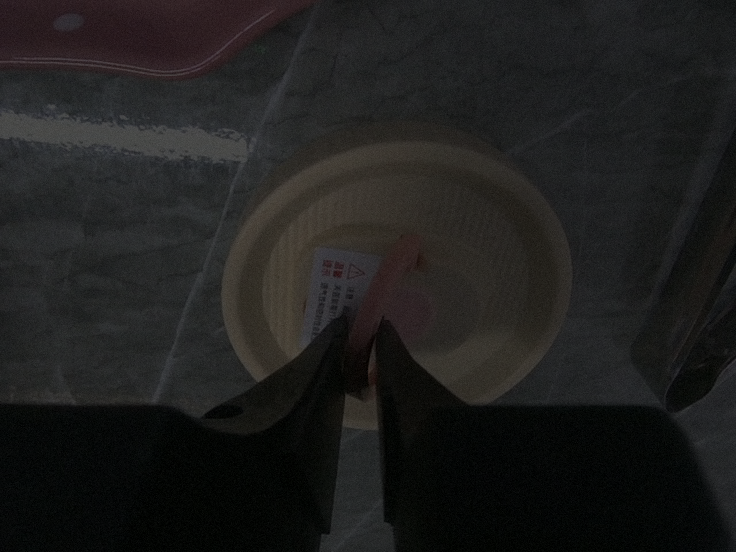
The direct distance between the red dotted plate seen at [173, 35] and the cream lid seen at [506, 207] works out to 101 mm.
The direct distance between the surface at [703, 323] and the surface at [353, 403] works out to 146 mm.
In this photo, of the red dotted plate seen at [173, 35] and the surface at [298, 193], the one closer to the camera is the red dotted plate seen at [173, 35].
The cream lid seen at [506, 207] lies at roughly 141 mm from the camera.
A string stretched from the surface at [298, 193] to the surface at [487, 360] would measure 94 mm.
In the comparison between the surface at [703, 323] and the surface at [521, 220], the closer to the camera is the surface at [521, 220].
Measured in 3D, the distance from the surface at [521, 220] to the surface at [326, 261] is 63 mm.
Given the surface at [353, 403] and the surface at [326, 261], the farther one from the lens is the surface at [353, 403].
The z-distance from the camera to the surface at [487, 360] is 173 mm.
